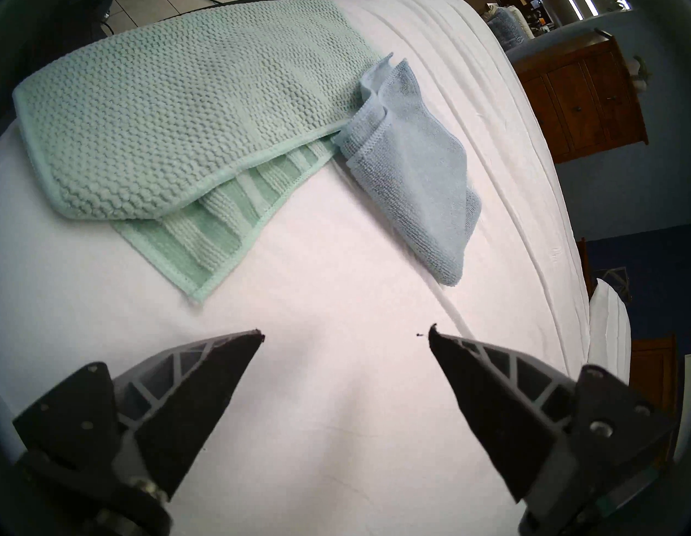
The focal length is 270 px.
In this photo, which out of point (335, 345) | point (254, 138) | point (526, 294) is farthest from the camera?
point (526, 294)

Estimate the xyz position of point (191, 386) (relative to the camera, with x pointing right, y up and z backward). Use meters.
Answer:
(-0.043, -0.033, -0.069)

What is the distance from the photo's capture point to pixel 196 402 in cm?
7.1

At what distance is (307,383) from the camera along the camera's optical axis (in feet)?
0.46

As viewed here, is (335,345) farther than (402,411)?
No

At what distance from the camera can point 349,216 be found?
0.579 ft

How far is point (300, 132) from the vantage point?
0.15 meters

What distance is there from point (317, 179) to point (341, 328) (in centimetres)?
9.3

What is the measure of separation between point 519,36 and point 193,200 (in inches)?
147.48

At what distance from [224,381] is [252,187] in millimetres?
94

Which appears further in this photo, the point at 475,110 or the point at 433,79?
the point at 475,110

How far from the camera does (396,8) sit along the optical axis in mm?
297

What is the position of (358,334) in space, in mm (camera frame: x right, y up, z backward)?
(8, -41, -165)

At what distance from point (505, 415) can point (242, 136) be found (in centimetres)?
15.5

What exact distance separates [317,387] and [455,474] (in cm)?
17.6

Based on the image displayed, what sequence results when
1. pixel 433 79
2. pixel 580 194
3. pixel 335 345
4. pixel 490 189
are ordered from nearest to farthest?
pixel 335 345, pixel 433 79, pixel 490 189, pixel 580 194

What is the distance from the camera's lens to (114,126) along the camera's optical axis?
9.6cm

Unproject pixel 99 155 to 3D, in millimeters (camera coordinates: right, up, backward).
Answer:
(-99, 45, -88)

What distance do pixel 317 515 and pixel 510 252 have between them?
371 mm

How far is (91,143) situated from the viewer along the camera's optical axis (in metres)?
0.09

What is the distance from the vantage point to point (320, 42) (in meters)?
0.19

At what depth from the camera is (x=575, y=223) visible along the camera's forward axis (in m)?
2.00
